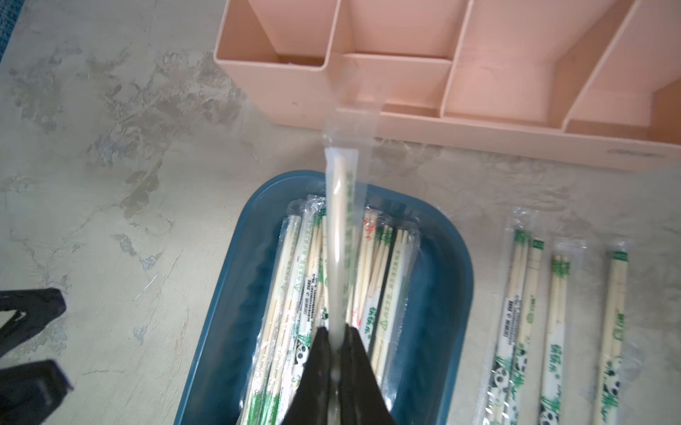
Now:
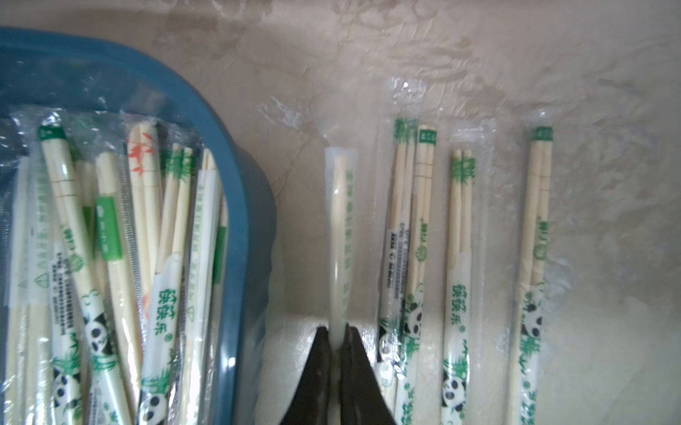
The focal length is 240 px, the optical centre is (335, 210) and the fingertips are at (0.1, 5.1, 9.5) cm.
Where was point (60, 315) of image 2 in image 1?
[308, 309]
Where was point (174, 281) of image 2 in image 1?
[376, 303]
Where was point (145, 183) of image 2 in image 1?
[369, 245]
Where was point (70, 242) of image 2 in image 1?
[321, 269]
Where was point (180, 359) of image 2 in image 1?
[372, 351]
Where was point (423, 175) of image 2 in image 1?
[533, 267]
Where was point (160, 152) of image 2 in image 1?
[377, 229]
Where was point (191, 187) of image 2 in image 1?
[390, 250]
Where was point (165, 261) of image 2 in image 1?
[374, 291]
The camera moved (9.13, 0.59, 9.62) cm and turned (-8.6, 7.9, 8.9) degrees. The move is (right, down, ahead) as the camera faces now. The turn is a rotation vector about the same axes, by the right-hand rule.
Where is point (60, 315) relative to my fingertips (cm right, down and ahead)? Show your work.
Match in image 1: (308, 309)
Lens distortion: small
With the camera's turn undone = (308, 309) rotated by (8.6, -7.9, -8.9) degrees = (289, 276)
Parallax in x = 289 - 60 = 229 px
Pixels from centre = 289 - 335 = -46 px
Depth = (focal length * move right - pixels from centre * move ahead) / parallax = (240 * 9.13 - (-46) * 9.62) / 229 = (2191.2 - (-442.52)) / 229 = 2633.72 / 229 = 11.5 cm
Right of the camera ≈ -13.2 cm
Down from the camera ≈ 4.7 cm
From the fingertips = (right, down, depth) - fingertips = (-13.2, 4.7, 11.5) - (0.1, 5.1, 9.5) = (-13.3, -0.4, 2.0) cm
Would the fingertips close on that exact spot? no
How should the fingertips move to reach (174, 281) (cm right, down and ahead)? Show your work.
Match in image 1: (376, 303)
Lens distortion: small
With the camera's turn undone = (376, 303) rotated by (8.6, -7.9, -8.9) degrees = (352, 258)
Parallax in x = 352 - 174 = 178 px
Pixels from centre = 352 - 335 = 17 px
Depth = (focal length * move right - pixels from centre * move ahead) / parallax = (240 * 9.13 - 17 * 9.62) / 178 = (2191.2 - 163.54) / 178 = 2027.66 / 178 = 11.4 cm
Right of the camera ≈ -7.7 cm
Down from the camera ≈ 3.1 cm
From the fingertips = (right, down, depth) - fingertips = (-7.7, 3.1, 11.4) - (0.1, 5.1, 9.5) = (-7.8, -2.0, 1.9) cm
Would the fingertips close on that exact spot? no
